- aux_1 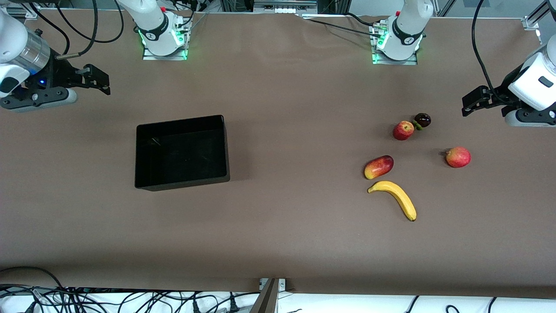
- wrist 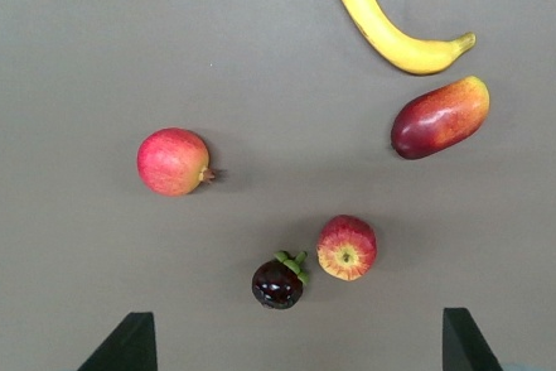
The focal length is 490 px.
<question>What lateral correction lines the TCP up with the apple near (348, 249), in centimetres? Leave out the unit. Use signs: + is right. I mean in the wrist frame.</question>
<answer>2.7</answer>
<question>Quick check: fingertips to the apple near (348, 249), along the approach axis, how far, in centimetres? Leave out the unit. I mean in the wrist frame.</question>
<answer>37.4</answer>
